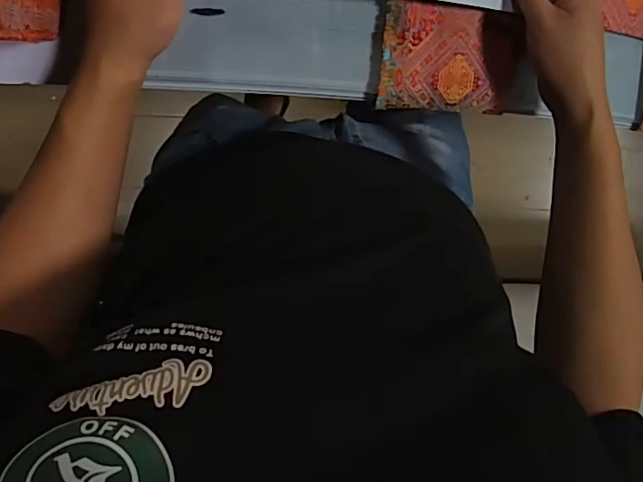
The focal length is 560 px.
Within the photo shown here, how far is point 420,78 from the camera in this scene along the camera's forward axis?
1.466 ft

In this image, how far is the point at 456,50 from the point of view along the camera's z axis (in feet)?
1.446

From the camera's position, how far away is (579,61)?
38.0 centimetres

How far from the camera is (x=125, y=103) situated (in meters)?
0.368

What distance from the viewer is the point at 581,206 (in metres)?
0.399

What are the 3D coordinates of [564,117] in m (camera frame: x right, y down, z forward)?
(0.197, -0.086, 0.406)

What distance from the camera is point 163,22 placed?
0.354 meters

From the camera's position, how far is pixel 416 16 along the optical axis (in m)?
0.426

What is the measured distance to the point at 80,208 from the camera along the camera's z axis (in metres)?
0.361

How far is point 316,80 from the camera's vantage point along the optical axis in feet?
1.495

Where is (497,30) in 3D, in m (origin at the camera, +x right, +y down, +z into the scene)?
(0.163, -0.170, 0.448)
